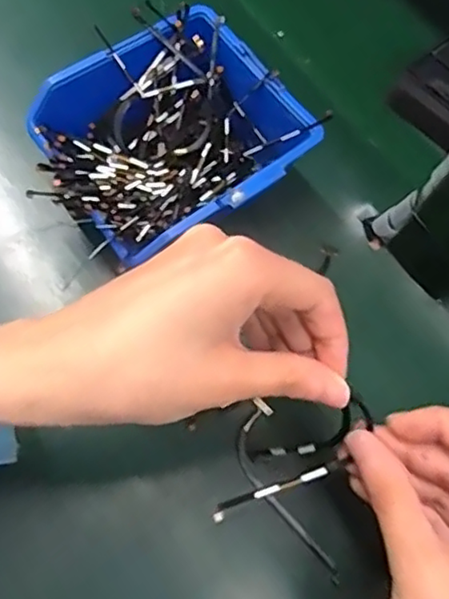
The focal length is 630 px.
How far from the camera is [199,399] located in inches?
8.83

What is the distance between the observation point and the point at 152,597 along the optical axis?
0.319 meters

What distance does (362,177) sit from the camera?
39.1 cm

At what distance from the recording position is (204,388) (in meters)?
0.223

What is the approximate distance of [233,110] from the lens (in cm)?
34.9

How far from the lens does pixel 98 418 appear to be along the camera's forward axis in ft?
0.708

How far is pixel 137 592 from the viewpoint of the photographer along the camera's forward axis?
32.0cm

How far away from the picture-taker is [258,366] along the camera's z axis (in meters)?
0.236

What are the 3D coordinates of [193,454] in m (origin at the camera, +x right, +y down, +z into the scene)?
(-0.016, 0.075, 0.332)

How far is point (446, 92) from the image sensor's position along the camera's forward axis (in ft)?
1.290
